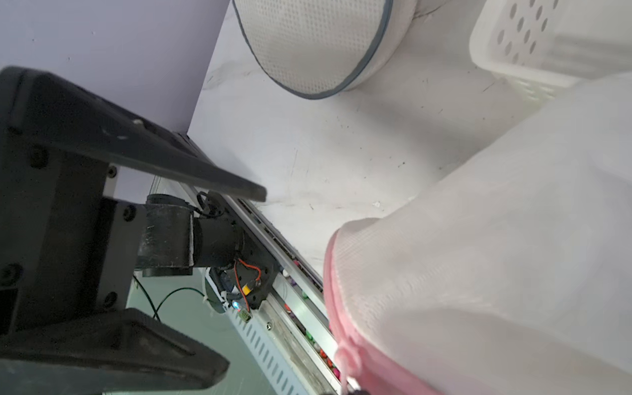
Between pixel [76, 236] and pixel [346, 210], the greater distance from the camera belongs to pixel [346, 210].
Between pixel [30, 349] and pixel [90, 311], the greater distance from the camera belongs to pixel [90, 311].
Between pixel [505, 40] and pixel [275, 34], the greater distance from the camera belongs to pixel [275, 34].
